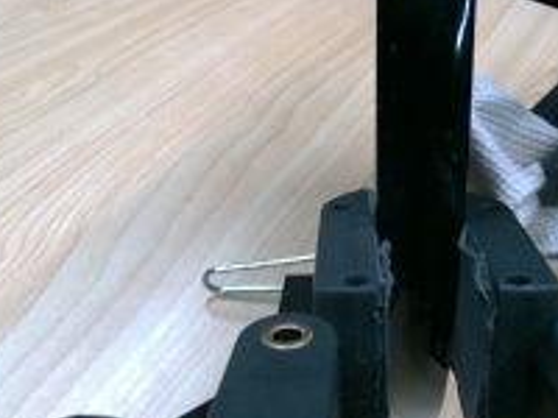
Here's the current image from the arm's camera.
Input: Looking at this photo, what's the depth of point column 1, row 377? A rough figure will do. Say it as you would aloud.
Output: Twenty-two centimetres
Input: Tell me the distance from the viewpoint to point column 174, row 268. A rough figure will do. Say it as you would aloud.
Output: Twenty-five centimetres
Input: What's the length of the vector from point column 174, row 268 to point column 1, row 377? A rough figure will do. Say it as you would aloud.
Output: Seven centimetres
Input: Is it point column 511, row 104 or point column 297, row 243 that's closer to the camera?
Output: Point column 511, row 104
Input: Is it the case that point column 104, row 333 lies farther from the camera than point column 302, row 26?
Output: No
